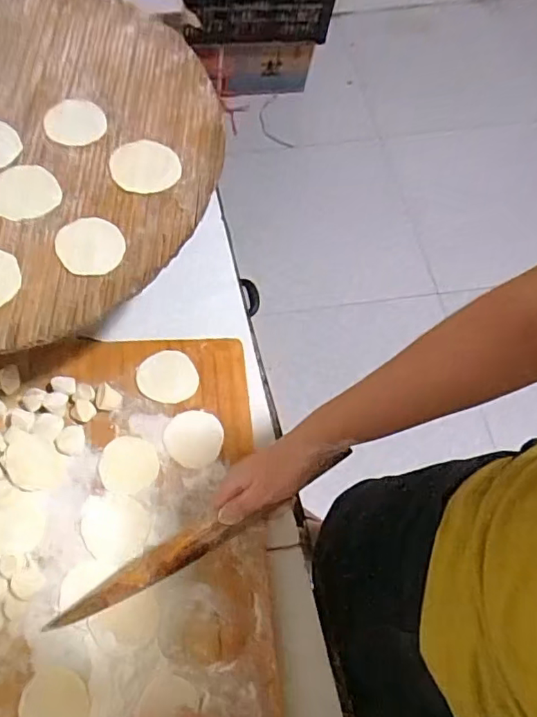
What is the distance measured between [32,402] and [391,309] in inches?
48.80

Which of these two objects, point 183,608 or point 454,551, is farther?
point 183,608

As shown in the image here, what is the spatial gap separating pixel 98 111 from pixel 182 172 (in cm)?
13.3

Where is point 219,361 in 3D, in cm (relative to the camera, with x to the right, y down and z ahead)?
(-6.4, 0.9, 66.9)

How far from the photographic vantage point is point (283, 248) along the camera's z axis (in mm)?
1742

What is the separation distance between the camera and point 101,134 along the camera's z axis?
24.34 inches

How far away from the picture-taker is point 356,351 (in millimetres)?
1620

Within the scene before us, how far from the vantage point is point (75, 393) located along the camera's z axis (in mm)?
598

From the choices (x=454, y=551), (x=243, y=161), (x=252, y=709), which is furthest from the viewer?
(x=243, y=161)

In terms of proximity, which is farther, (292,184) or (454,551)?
(292,184)

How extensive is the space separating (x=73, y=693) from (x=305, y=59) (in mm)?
2070

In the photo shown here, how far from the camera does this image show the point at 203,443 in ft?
1.994

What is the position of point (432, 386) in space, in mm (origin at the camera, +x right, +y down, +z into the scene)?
(125, 28, 469)

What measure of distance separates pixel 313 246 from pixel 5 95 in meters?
1.264

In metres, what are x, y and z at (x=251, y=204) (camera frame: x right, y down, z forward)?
(-0.074, -0.450, 1.789)

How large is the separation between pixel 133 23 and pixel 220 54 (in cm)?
127.5

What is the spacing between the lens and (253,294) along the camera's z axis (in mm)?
1365

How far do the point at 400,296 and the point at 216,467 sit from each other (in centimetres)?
118.8

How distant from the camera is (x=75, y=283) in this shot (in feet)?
1.718

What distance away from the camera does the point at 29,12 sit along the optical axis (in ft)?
2.285

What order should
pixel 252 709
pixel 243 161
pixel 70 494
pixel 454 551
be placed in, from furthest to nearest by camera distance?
pixel 243 161 > pixel 70 494 > pixel 252 709 > pixel 454 551

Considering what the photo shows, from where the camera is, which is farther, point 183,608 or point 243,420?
point 243,420

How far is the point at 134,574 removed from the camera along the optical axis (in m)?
0.482
